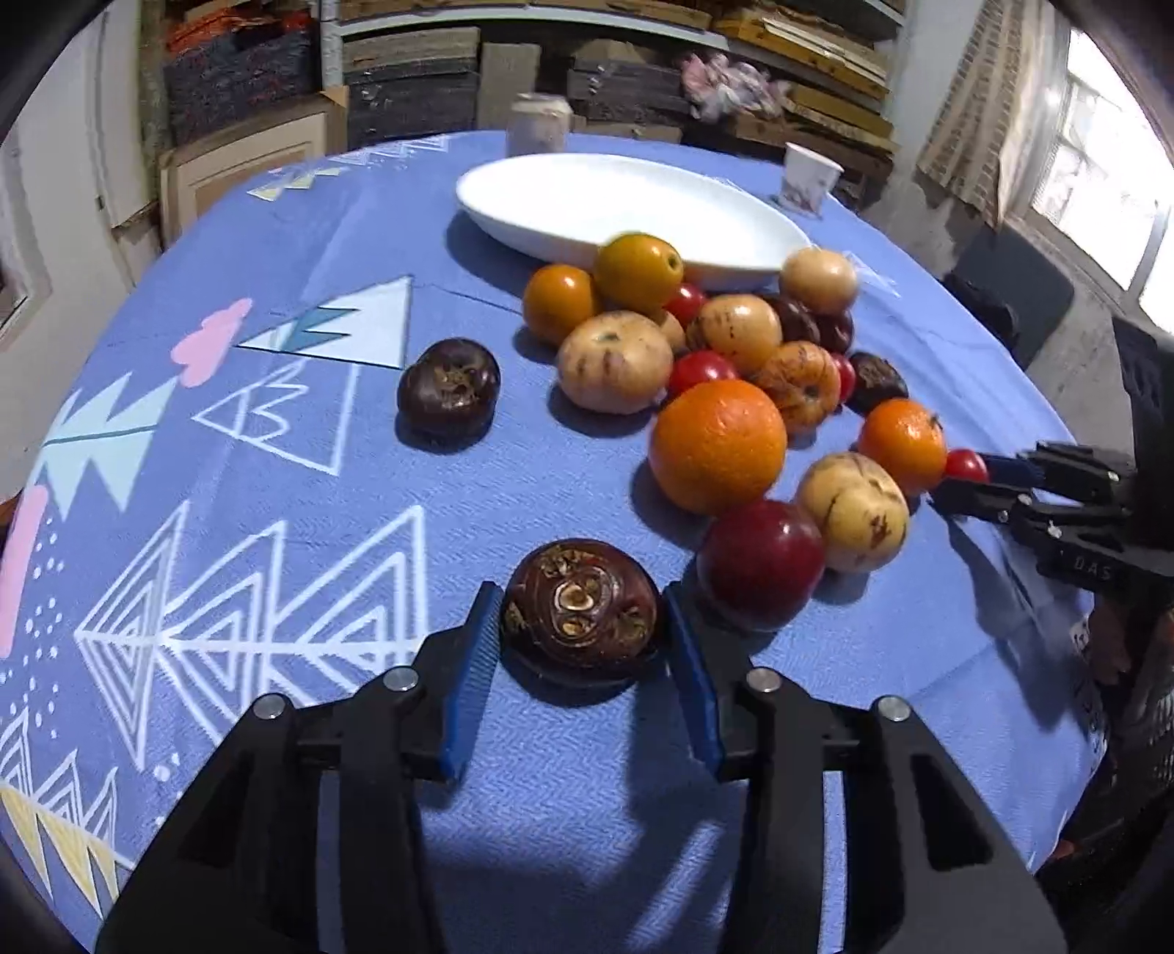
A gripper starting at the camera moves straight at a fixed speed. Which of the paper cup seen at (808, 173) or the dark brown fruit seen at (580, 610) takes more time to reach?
the paper cup
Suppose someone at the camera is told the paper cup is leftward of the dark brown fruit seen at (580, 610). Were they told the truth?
no
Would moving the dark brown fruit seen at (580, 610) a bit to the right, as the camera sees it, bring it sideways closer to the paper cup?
yes
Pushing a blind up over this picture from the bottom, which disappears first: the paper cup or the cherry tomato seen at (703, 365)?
the cherry tomato
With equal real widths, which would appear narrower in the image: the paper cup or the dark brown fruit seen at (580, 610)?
the paper cup
